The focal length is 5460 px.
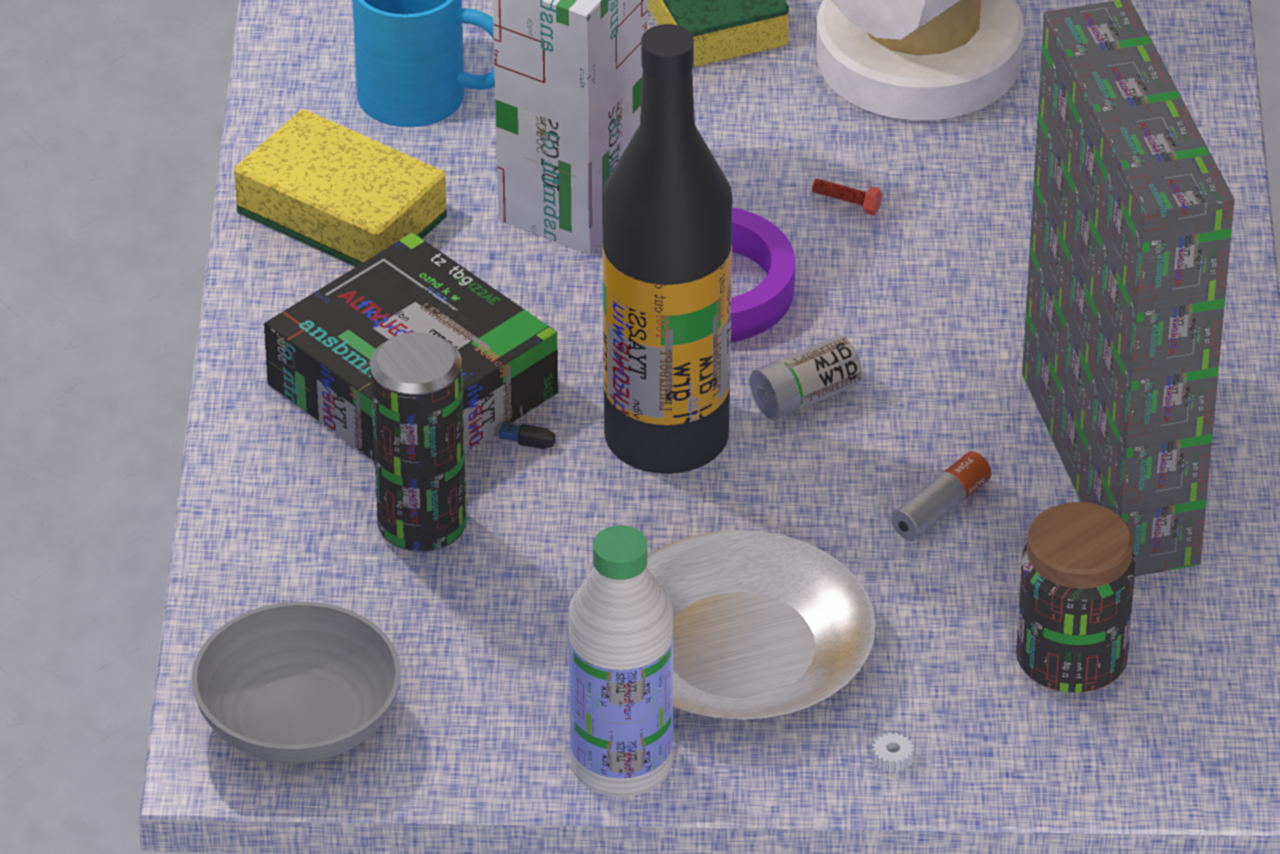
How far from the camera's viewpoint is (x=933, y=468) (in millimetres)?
3281

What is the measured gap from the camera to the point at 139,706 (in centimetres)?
402.6

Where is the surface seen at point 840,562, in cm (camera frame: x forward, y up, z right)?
(319.0, -7.9, 11.7)

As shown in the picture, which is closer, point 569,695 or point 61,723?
point 569,695

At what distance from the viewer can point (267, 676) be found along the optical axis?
10.313ft

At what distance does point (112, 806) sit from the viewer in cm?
395.1

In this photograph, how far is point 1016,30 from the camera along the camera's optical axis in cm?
353.9

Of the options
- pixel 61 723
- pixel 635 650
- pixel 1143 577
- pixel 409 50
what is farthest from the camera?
pixel 61 723

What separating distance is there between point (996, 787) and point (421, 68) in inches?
26.97

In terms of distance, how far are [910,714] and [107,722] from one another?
3.420 ft

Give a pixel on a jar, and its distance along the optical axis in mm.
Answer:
(1076, 597), 3083 mm

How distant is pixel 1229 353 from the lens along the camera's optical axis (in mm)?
3358

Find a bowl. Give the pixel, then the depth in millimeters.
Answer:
[296, 681], 3142 millimeters

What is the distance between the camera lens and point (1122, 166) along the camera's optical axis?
305.0 centimetres

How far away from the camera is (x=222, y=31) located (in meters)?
4.621

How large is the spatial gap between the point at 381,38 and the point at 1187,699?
2.343 feet

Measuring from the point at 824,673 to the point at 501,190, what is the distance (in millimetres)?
459

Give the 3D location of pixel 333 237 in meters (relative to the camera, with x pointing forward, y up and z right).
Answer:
(3.414, 0.119, -0.192)

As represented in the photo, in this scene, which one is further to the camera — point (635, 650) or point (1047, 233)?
point (1047, 233)
